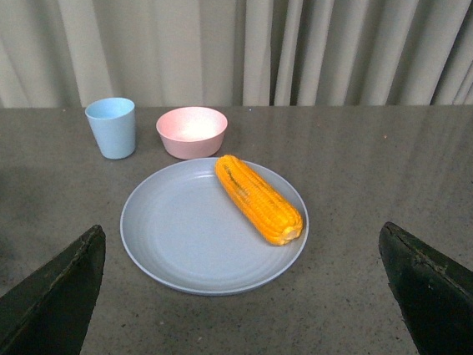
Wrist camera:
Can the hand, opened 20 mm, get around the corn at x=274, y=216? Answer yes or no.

no

